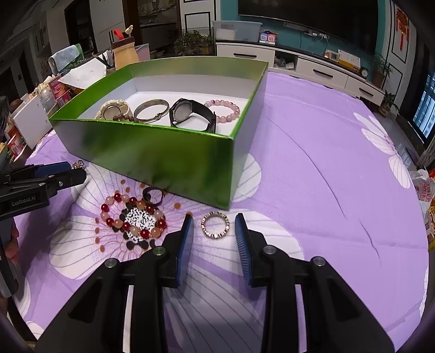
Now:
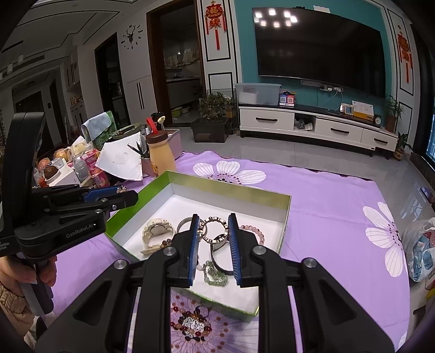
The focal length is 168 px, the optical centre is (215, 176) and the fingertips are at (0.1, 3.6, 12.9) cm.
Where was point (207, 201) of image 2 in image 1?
[174, 88]
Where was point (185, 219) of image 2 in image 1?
[146, 102]
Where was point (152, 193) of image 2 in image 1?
[110, 86]
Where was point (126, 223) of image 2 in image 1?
[79, 115]
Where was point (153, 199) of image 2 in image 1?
[110, 93]
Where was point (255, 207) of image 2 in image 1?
[227, 83]
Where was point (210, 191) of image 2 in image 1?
[176, 73]
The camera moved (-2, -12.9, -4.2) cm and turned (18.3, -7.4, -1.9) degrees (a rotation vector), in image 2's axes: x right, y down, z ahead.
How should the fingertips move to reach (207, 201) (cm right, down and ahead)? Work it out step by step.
Match in image 1: (174, 88)
Lens distortion: too large to triangulate
Depth by eye ≈ 36.6 cm
Right of the camera ≈ -1.6 cm
Down from the camera ≈ 5.4 cm
From the fingertips = (right, down, depth) - fingertips = (-1.6, 5.4, 36.6) - (0.1, 3.6, 12.9) = (-1.7, 1.8, 23.7) cm
Between the fingers? no
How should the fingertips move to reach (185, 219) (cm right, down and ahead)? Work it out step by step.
Match in image 1: (146, 102)
Lens distortion: too large to triangulate
Depth by eye ≈ 33.3 cm
Right of the camera ≈ -6.1 cm
Down from the camera ≈ 8.8 cm
From the fingertips = (right, down, depth) - fingertips = (-6.1, 8.8, 33.3) - (0.1, 3.6, 12.9) = (-6.2, 5.2, 20.4) cm
Between the fingers? no
